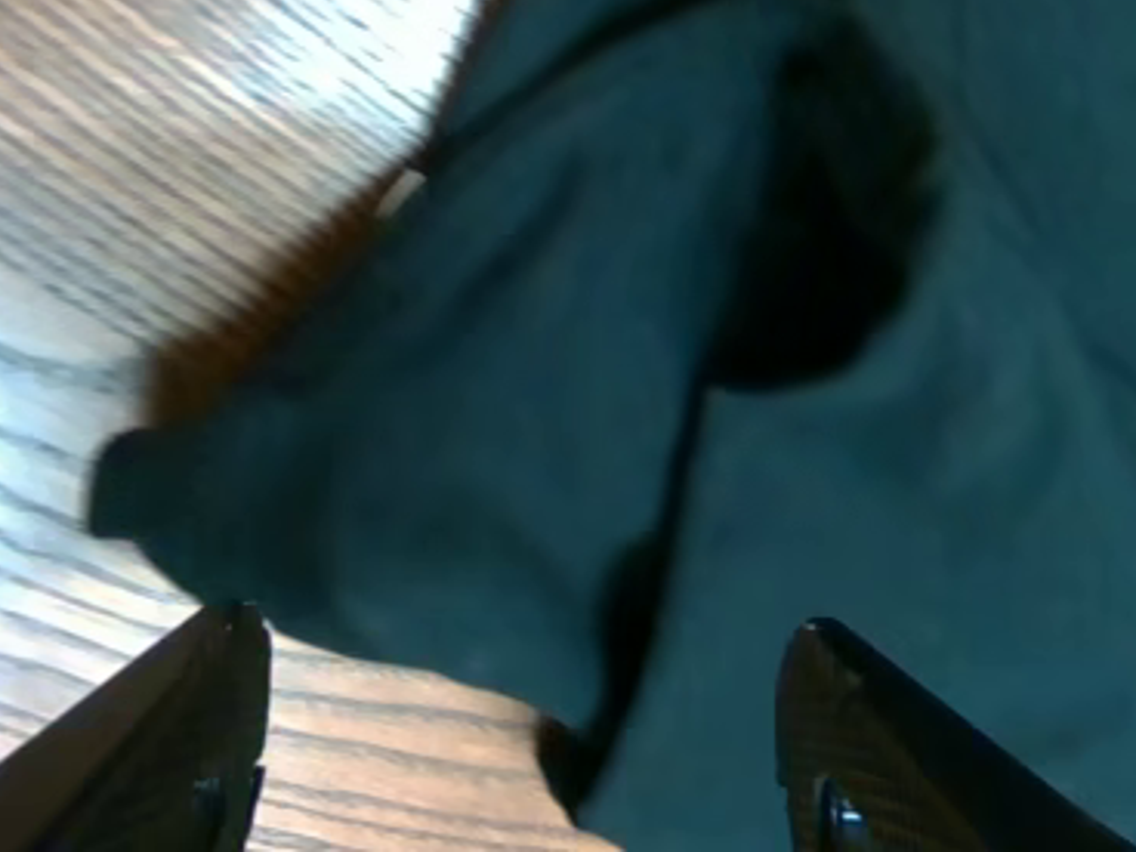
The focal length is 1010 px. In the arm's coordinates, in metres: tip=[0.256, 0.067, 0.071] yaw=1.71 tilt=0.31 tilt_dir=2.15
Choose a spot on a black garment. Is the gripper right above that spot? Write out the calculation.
Black garment: pixel (887, 7)
Going straight down, the gripper lands at: (402, 380)
Offset right in the image ~ 0.085 m
Offset up in the image ~ 0.057 m
Image right, in the arm's axes = (cos(yaw), sin(yaw)) = (cos(1.71), sin(1.71)) = (-0.139, 0.990)
Image up, in the arm's axes = (-sin(yaw), cos(yaw)) = (-0.990, -0.139)
Move = offset right * image right + offset up * image up = 0.085 * (-0.139, 0.990) + 0.057 * (-0.990, -0.139) = (-0.068, 0.076) m
Goal = tip + move = (0.256, 0.067) + (-0.068, 0.076) = (0.188, 0.143) m
Length of the move = sqrt((-0.068)**2 + 0.076**2) = 0.102 m
Lined up (within 0.02 m)? 0.102 >= 0.02, so no
